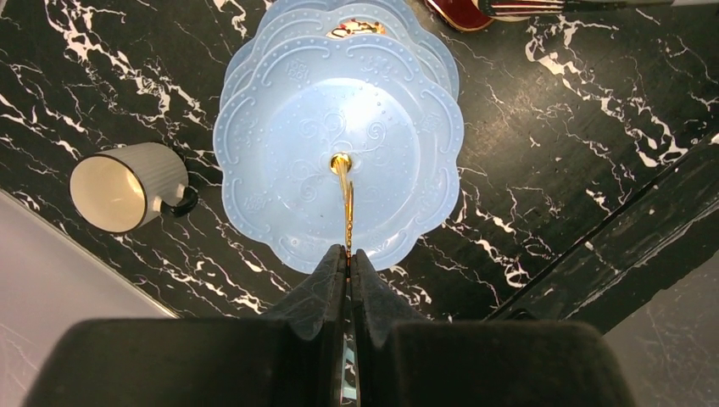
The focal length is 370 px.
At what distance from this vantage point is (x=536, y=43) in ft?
1.262

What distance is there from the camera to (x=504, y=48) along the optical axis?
0.389 meters

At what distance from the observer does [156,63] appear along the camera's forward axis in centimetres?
42.9

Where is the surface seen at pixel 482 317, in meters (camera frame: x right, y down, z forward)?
(0.176, 0.149, 0.494)

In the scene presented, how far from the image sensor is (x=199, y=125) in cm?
44.7

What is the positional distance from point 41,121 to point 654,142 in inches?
29.20

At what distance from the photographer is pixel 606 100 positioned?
395 millimetres

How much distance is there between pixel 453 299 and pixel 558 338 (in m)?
0.485

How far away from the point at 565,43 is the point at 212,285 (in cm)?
52.7

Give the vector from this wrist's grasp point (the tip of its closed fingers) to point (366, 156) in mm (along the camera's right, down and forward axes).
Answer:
(11, -49, 76)

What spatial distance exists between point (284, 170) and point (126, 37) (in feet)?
1.122

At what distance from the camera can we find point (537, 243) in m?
0.454

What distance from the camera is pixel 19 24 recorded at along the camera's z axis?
0.430 meters

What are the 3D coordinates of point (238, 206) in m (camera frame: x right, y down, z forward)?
(-0.073, 0.000, 0.234)

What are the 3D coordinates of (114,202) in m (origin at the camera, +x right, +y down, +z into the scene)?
(-0.254, -0.005, 0.387)

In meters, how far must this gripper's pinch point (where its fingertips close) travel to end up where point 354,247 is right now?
0.095

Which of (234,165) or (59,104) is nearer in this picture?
(234,165)

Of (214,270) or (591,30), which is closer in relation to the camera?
(591,30)

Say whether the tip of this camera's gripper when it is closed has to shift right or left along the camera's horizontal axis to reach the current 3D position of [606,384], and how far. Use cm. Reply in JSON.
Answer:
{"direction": "right", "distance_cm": 2.3}

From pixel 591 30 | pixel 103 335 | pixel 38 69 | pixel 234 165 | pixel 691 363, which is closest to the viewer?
pixel 103 335

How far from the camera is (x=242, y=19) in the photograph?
404 mm

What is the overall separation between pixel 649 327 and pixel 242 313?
0.551m

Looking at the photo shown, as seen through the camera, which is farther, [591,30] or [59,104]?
[59,104]

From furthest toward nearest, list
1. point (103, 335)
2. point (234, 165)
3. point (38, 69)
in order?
point (38, 69) > point (234, 165) > point (103, 335)

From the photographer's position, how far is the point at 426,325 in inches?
1.31

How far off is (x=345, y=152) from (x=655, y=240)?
1.432 ft

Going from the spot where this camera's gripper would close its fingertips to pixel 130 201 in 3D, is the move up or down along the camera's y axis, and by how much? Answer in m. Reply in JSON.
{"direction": "up", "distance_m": 0.024}
